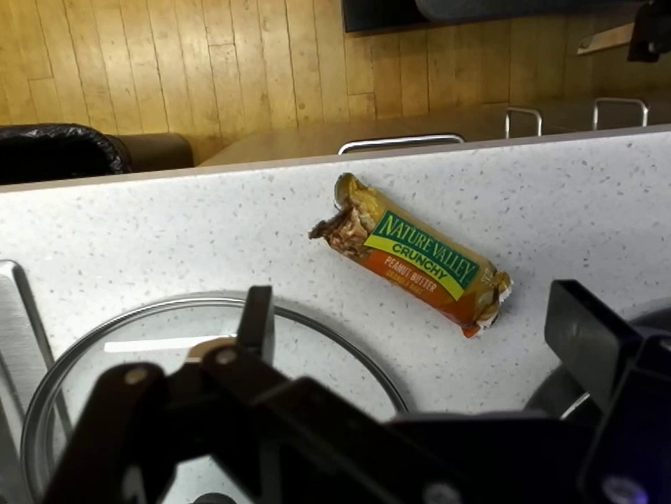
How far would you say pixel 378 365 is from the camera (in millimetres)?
347

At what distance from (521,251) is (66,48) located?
1118 millimetres

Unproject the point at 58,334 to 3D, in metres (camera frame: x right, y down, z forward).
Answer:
(-0.187, 0.056, 0.337)

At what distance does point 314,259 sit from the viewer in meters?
0.32

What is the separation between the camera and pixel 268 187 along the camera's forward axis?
308mm

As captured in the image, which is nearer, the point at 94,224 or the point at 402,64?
the point at 94,224

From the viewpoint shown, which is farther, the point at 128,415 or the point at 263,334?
the point at 263,334

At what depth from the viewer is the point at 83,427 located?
0.09m

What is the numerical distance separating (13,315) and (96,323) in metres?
0.05

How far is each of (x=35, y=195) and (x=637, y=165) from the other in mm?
363

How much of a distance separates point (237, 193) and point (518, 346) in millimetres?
209

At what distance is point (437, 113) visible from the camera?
1.12 metres

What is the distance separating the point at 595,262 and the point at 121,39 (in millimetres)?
1078

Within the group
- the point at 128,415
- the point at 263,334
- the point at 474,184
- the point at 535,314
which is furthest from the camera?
the point at 535,314

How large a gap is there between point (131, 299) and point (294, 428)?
10.84 inches

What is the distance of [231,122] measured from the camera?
1.13 metres

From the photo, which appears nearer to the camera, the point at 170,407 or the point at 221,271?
the point at 170,407

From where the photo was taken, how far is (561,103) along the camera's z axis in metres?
1.12

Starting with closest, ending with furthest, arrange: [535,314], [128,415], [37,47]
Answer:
1. [128,415]
2. [535,314]
3. [37,47]

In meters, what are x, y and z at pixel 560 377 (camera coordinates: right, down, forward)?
(0.139, 0.078, 0.324)

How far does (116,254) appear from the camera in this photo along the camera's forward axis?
320 millimetres

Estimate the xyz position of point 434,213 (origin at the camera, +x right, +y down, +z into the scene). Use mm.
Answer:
(60, -23, 315)

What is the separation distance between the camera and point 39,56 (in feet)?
3.55
